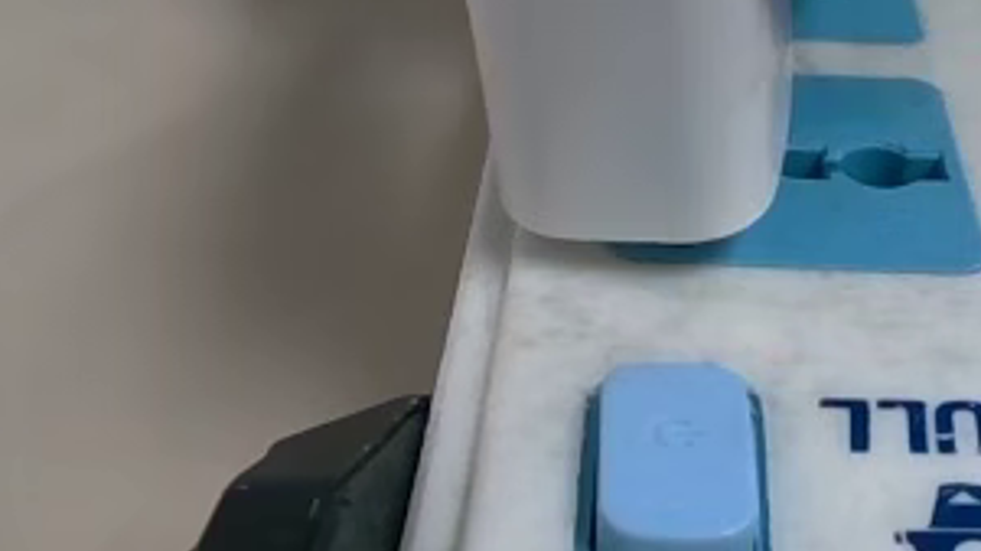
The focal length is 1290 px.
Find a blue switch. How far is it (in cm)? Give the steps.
Pixel: (679, 448)
Edges: (594, 477), (761, 477)
Apparent span = 761 - 594 = 167 px
True span ≈ 1.1 cm
Distance from the camera = focal length × true span / apparent span = 1290 × 1.1 / 167 = 8.5 cm
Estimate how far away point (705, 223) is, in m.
0.10
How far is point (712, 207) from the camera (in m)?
0.10
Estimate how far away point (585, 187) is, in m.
0.10
